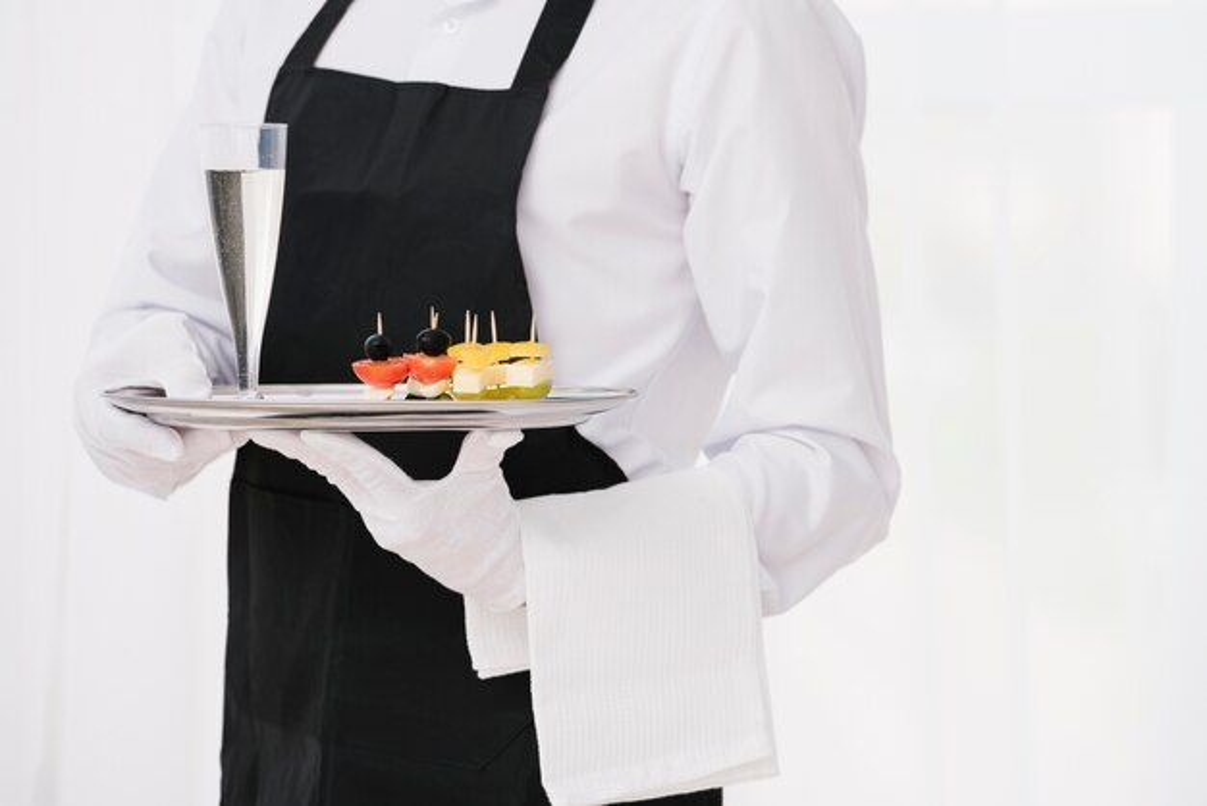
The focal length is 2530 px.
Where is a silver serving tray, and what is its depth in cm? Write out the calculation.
Position in the image: (363, 411)
Endpoints: (105, 396), (633, 396)
Size in pixels = 633 - 105 = 528 px
Actual size: about 35.8 cm
Distance = focal length * actual size / size in pixels = 2530 * 35.8 / 528 = 171.5 cm
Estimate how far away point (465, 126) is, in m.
2.077
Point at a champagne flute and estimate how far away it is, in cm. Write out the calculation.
Position in the image: (245, 228)
Endpoints: (243, 124), (249, 398)
Size in pixels = sqrt((249 - 243)^2 + (398 - 124)^2) = 274 px
Actual size: about 20.5 cm
Distance = focal length * actual size / size in pixels = 2530 * 20.5 / 274 = 189.3 cm
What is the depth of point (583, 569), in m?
1.863
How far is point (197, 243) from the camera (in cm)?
229.1
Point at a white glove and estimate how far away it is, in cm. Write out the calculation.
Position in the image: (429, 511)
Endpoints: (255, 432), (523, 560)
Size in pixels = sqrt((523 - 255)^2 + (560 - 432)^2) = 297 px
Actual size: about 21.2 cm
Distance = focal length * actual size / size in pixels = 2530 * 21.2 / 297 = 180.6 cm
